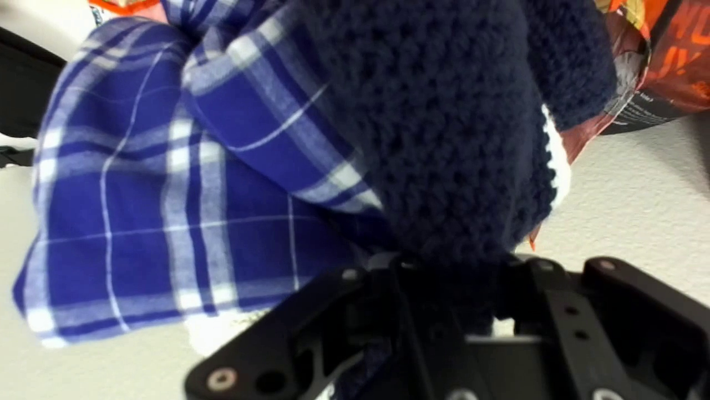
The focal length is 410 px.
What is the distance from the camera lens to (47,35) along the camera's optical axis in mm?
529

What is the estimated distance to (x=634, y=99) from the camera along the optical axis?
0.41m

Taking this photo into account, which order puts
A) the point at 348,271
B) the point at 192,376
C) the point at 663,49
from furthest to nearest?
the point at 663,49
the point at 348,271
the point at 192,376

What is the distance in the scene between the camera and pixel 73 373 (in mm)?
585

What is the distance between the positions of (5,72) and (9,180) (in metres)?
0.32

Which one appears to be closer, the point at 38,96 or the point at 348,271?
the point at 348,271

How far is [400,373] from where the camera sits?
3.37 inches

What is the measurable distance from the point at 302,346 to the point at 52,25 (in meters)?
0.62

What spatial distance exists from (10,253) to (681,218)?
985 mm

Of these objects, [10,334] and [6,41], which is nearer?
[6,41]

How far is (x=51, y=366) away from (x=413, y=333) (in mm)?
712

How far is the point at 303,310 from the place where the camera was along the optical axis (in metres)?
0.10

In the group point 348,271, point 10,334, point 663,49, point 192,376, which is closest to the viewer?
point 192,376

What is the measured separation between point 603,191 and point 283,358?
586 millimetres

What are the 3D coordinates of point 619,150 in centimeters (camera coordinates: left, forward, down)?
(-36.9, 57.5, -7.2)

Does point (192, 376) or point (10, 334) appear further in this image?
point (10, 334)

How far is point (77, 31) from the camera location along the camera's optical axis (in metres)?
0.53

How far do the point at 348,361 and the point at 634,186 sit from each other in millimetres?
575

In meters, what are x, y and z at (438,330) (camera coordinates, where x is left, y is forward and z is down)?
(-0.018, 0.090, 0.028)

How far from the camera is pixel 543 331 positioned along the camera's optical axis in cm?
9.3

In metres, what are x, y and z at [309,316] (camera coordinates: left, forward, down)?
(0.012, 0.100, 0.028)

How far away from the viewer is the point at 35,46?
0.53 m

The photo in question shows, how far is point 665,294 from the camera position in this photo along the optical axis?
10.9 centimetres
